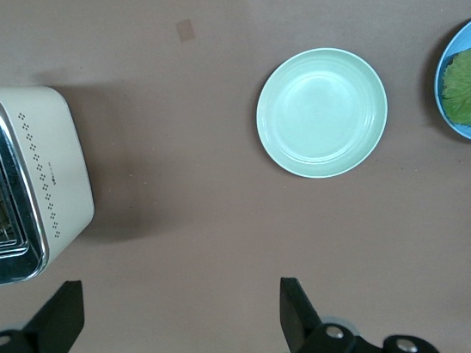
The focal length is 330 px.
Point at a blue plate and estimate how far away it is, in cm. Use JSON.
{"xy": [464, 40], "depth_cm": 49.1}
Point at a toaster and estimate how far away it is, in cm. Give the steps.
Location: (9, 142)
Edge pixels: (10, 87), (10, 283)
Apparent size = 283 − 87 = 196 px
Real size ≈ 24.7 cm
Depth = focal length × real size / apparent size = 330 × 24.7 / 196 = 41.6 cm
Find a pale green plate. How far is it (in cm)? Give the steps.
Location: (323, 101)
Edge pixels: (257, 112), (386, 112)
Apparent size = 386 − 257 = 129 px
Real size ≈ 19.8 cm
Depth = focal length × real size / apparent size = 330 × 19.8 / 129 = 50.7 cm
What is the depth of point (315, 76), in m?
0.513
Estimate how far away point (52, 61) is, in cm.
53.3
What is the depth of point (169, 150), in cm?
55.5
